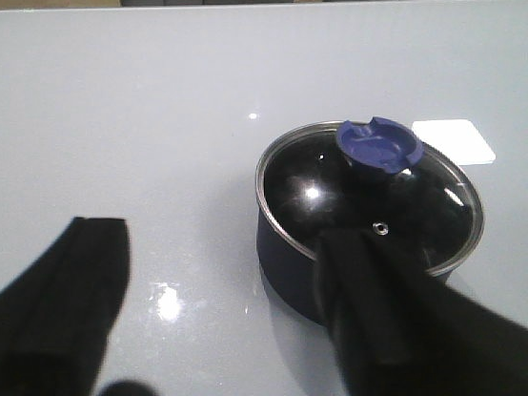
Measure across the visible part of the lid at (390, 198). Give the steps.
Physical size: about 17.0 cm
Edges: (256, 182), (481, 210)
Apparent size = sqrt((481 - 256)^2 + (210 - 182)^2) = 227 px
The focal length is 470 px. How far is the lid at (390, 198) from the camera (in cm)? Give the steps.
Depth = focal length * physical size / apparent size = 470 * 17.0 / 227 = 35.2 cm
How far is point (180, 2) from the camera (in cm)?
129.6
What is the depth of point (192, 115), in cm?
59.4
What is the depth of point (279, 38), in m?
0.754
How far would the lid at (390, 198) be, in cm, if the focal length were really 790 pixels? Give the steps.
Depth = focal length * physical size / apparent size = 790 * 17.0 / 227 = 59.2 cm
